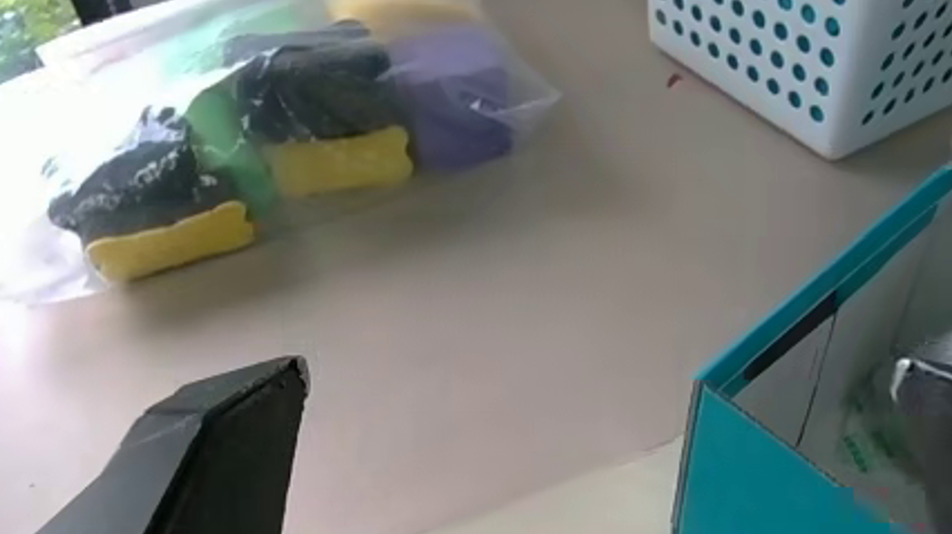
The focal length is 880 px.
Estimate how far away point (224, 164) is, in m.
0.39
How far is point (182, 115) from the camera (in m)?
0.39
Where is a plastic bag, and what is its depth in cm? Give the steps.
Position in the image: (275, 88)
Endpoints: (43, 173), (499, 37)
Size in pixels = √((499 − 43)² + (173 − 37)²) = 476 px
Physical size ≈ 22.5 cm
Depth = focal length × physical size / size in pixels = 880 × 22.5 / 476 = 41.6 cm
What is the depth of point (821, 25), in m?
0.39
